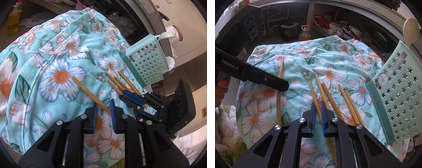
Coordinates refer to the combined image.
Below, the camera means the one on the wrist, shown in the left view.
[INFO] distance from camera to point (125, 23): 0.46 m
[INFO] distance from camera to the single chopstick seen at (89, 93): 0.11 m
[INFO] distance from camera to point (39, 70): 0.07 m
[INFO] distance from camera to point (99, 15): 0.26 m
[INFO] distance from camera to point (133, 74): 0.28 m
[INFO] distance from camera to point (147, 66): 0.24 m
